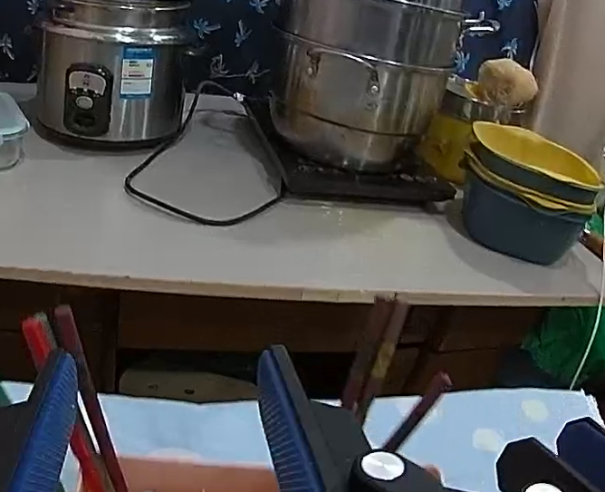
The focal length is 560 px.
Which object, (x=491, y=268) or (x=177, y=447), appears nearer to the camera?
(x=177, y=447)

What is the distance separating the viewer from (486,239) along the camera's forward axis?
0.816 metres

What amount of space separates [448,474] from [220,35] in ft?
2.976

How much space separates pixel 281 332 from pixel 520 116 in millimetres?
636

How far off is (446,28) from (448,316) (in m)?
0.438

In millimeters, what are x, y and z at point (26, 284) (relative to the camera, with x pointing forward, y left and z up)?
(666, 358, -55)

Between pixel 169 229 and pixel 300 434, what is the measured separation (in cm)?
59.3

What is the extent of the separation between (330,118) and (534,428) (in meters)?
0.490

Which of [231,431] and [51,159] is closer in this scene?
[231,431]

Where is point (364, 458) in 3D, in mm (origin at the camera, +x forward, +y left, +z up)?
(85, -11, -33)

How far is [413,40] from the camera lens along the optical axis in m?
0.726

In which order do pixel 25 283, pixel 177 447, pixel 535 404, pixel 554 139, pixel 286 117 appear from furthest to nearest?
1. pixel 554 139
2. pixel 286 117
3. pixel 25 283
4. pixel 535 404
5. pixel 177 447

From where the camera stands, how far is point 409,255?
2.443 ft

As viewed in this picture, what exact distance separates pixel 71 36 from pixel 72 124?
13.3cm

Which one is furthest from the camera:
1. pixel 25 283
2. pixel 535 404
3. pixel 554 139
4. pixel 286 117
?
pixel 554 139

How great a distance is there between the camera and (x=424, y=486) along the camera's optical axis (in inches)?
3.10

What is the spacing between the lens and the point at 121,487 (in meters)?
0.253

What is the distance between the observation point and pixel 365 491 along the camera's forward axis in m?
0.079

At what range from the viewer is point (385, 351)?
0.264 m

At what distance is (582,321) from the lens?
0.939m

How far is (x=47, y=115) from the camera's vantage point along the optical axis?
0.775m

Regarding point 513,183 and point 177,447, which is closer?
point 177,447

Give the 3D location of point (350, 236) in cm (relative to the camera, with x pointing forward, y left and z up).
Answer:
(75.3, -6.5, 1.3)
